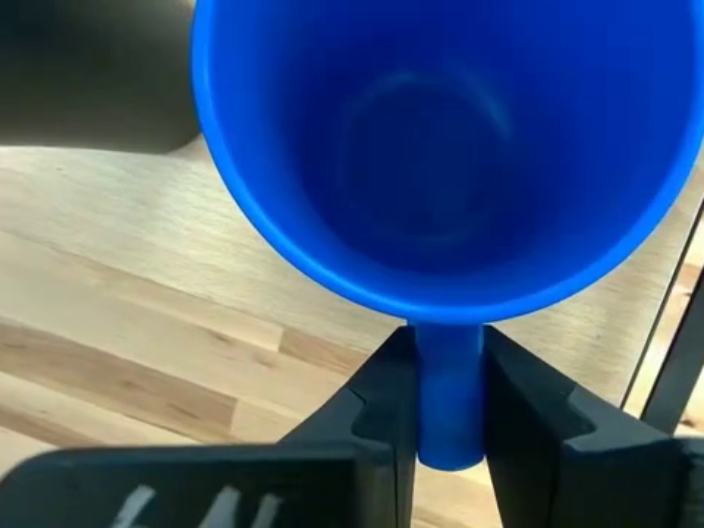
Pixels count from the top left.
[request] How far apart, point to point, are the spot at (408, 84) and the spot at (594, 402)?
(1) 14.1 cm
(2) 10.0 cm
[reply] 2
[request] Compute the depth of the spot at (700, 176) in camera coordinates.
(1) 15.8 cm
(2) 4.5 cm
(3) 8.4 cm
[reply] 1
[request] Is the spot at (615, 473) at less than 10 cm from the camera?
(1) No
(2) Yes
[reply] 2
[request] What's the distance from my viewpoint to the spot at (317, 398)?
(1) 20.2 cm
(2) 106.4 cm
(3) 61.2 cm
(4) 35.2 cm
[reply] 4
